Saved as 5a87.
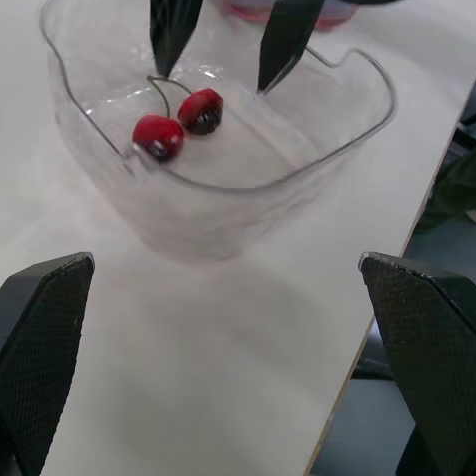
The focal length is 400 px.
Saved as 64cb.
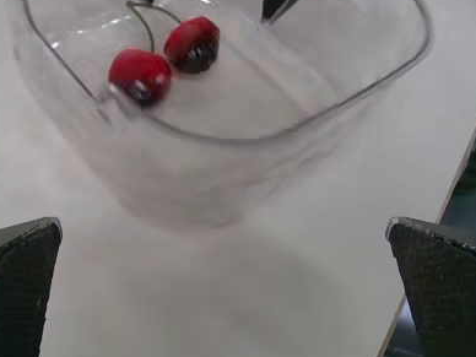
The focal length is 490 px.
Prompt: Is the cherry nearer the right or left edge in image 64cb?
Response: left

